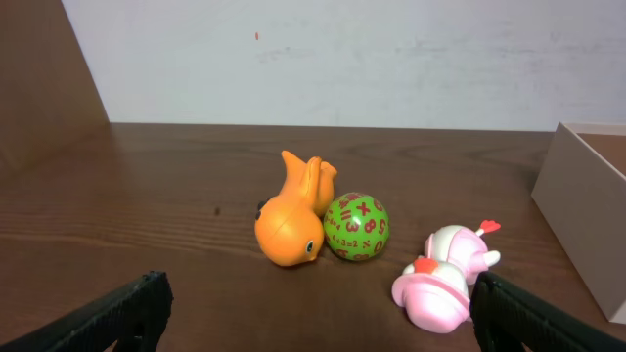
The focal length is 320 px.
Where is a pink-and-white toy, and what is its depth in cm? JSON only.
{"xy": [428, 289], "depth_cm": 24.5}
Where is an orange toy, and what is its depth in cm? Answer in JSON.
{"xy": [288, 226], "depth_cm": 29.5}
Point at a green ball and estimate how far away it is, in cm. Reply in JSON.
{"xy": [355, 218], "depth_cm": 29.6}
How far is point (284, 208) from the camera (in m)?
0.31
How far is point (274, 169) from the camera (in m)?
0.50
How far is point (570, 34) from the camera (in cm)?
49.3
